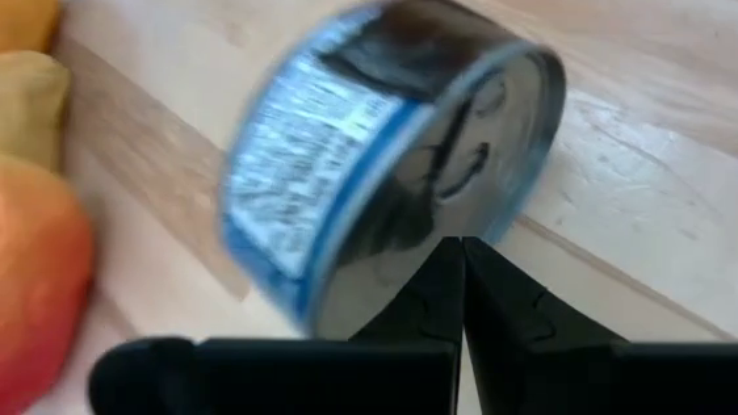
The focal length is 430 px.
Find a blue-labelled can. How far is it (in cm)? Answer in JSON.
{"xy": [393, 139], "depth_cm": 6.4}
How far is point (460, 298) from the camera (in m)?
0.072
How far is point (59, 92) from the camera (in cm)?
23.7
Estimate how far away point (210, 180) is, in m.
0.193
